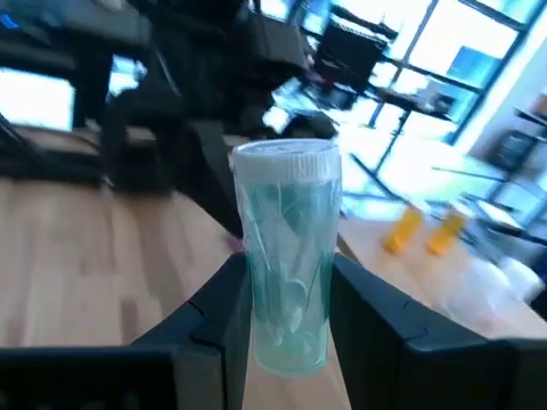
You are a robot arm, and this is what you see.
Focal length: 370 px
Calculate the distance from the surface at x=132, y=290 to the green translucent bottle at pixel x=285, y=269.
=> Approx. 37.4 cm.
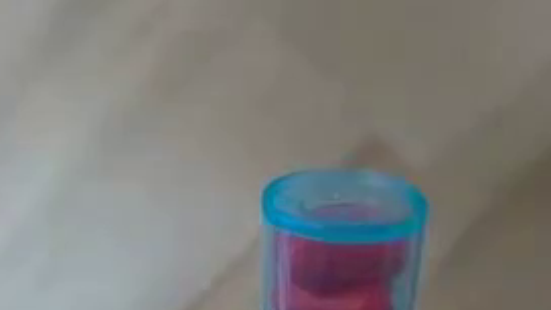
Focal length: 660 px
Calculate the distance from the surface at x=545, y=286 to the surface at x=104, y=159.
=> Approx. 9.6 cm.
